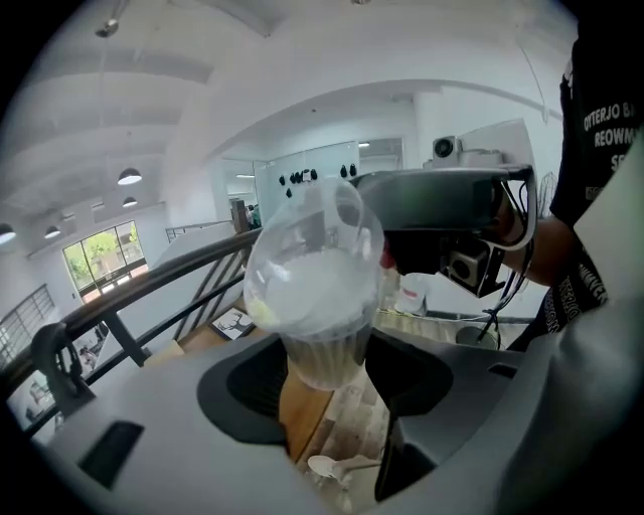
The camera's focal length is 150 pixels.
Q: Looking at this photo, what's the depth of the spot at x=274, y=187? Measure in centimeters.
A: 379
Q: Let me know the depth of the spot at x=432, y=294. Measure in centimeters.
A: 134
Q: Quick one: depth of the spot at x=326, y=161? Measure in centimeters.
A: 303
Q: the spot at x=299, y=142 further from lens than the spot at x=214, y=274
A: yes
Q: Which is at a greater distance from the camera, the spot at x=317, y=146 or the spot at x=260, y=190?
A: spot at x=260, y=190
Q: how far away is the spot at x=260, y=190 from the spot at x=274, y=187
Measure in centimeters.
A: 39
